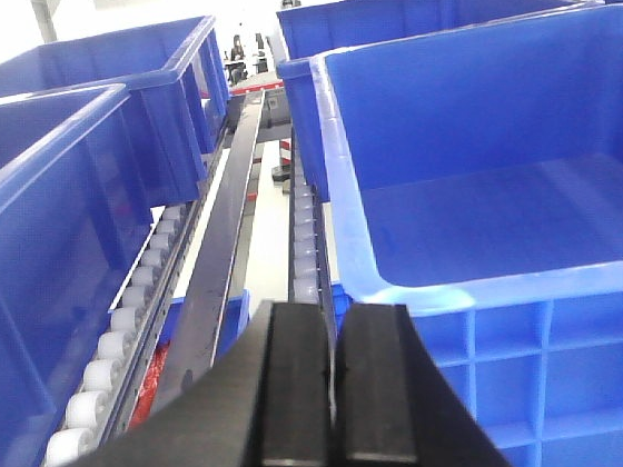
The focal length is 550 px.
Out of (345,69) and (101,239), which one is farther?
(345,69)

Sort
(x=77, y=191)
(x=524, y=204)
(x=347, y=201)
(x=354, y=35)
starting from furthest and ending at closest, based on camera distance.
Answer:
(x=354, y=35) > (x=524, y=204) > (x=77, y=191) > (x=347, y=201)

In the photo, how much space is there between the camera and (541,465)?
240 millimetres

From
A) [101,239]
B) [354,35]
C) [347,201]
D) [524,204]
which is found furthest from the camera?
[354,35]

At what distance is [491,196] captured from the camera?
575mm

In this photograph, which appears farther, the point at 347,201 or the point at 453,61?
the point at 453,61

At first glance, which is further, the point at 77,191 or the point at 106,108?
the point at 106,108

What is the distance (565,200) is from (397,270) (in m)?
0.194

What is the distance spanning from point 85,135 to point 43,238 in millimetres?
104

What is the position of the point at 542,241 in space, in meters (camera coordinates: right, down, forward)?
(0.206, 0.007, 0.493)

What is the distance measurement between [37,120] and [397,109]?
0.374 m

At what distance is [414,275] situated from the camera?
483 millimetres

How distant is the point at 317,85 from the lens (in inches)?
17.86

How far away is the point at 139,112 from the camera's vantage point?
1.978 ft

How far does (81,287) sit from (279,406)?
0.415 meters

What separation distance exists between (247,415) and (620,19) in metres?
0.598

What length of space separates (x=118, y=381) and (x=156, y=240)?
20.4 centimetres

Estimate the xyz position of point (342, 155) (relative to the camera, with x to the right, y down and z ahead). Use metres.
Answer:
(0.018, -0.046, 0.323)

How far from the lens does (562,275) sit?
19.0cm

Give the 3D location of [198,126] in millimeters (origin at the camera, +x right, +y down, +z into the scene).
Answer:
(-156, -149, 757)

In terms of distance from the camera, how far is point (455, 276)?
1.551ft

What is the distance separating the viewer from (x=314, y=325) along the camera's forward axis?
0.111m

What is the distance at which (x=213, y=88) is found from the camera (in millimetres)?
888
